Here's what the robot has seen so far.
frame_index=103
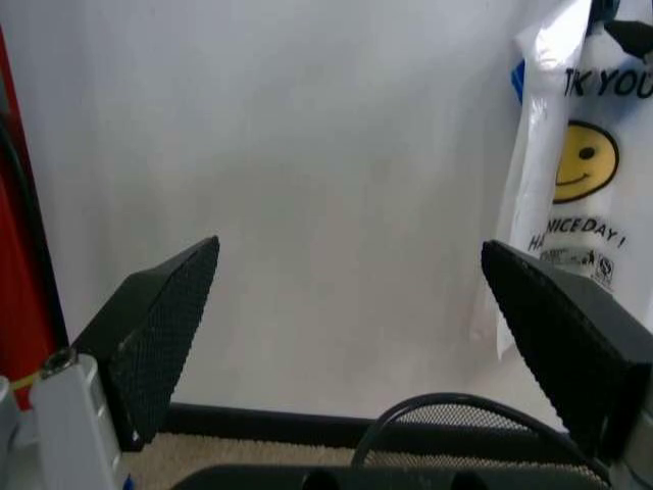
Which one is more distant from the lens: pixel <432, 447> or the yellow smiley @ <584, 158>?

pixel <432, 447>

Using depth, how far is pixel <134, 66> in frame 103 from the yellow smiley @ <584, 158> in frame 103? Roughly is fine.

~64 centimeters

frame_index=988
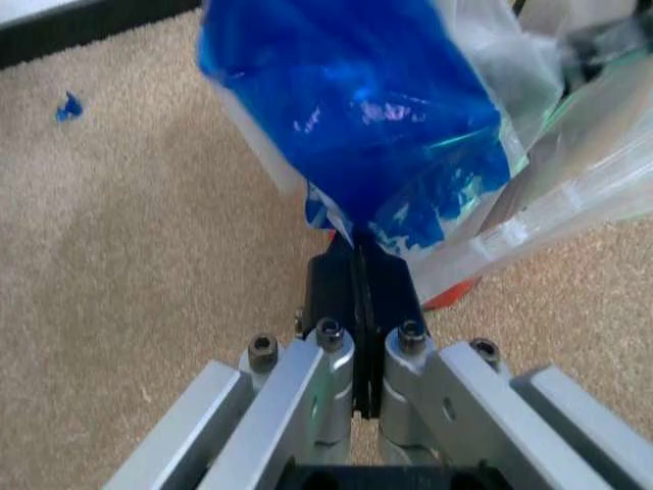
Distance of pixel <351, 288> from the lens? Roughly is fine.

~11 centimeters

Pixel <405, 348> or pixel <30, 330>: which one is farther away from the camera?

pixel <30, 330>

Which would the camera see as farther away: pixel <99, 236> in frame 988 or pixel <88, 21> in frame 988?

pixel <88, 21> in frame 988

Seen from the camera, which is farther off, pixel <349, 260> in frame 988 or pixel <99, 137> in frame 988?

pixel <99, 137> in frame 988

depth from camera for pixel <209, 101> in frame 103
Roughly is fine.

~46 centimeters

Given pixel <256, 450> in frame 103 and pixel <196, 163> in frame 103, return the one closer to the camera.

pixel <196, 163> in frame 103

